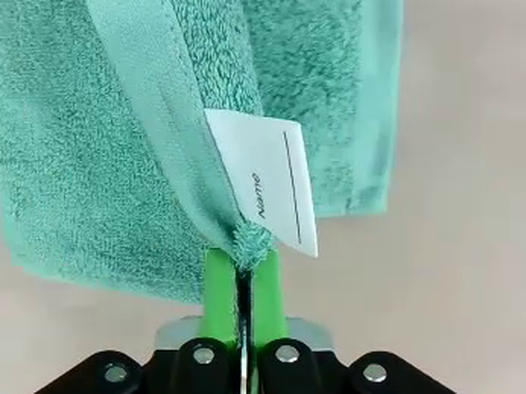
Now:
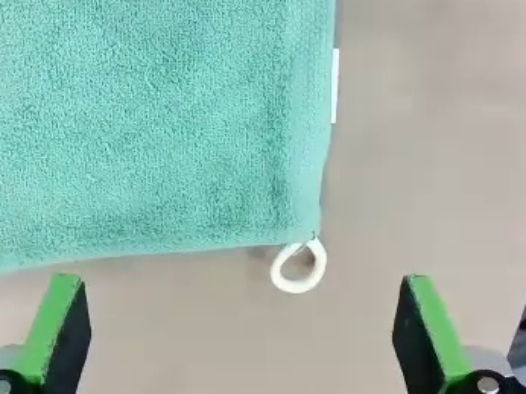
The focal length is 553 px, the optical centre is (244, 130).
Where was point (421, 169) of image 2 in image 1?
[525, 146]
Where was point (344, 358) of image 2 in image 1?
[445, 334]
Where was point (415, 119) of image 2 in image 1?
[521, 98]
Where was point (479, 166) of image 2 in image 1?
out of view
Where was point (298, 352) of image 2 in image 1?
[405, 328]
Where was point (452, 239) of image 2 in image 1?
out of view
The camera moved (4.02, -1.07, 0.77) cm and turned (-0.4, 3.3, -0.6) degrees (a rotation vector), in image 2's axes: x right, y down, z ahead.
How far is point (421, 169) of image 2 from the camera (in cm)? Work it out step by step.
Match in image 1: (525, 146)
Lens distortion: too large to triangulate
Depth ≈ 24.3 cm
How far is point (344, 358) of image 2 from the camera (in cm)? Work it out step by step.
Match in image 1: (445, 334)
Lens distortion: too large to triangulate
Depth ≈ 27.7 cm
